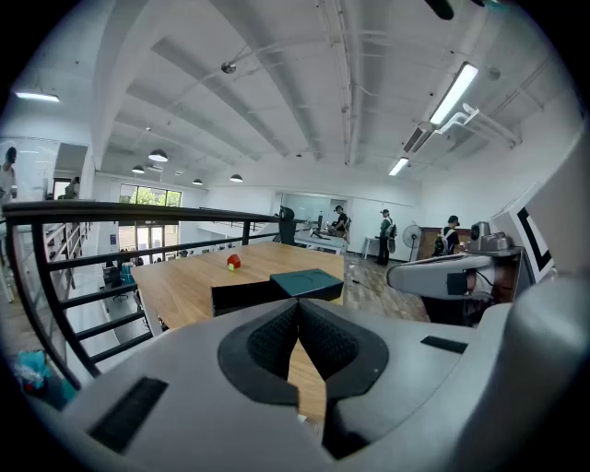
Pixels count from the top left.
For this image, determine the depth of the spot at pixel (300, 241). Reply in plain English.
Looking through the camera, the spot at pixel (300, 241) is about 2.18 meters away.
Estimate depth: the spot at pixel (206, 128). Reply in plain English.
The distance between the lens and the spot at pixel (206, 128) is 3.29 meters.
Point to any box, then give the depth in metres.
(308, 282), 0.47 meters
